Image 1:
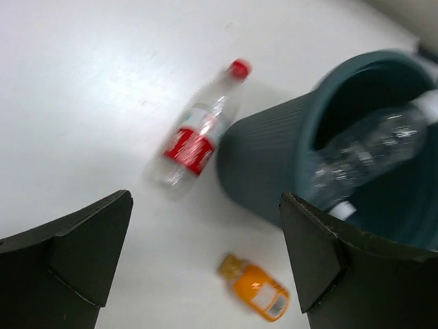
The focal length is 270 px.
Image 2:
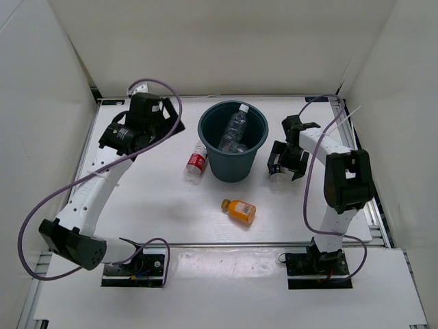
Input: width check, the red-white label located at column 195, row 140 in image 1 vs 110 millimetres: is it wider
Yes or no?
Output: no
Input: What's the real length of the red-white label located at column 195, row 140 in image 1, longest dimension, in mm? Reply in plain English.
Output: 81 millimetres or so.
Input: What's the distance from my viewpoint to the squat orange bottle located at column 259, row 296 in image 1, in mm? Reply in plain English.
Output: 423 millimetres from the camera.
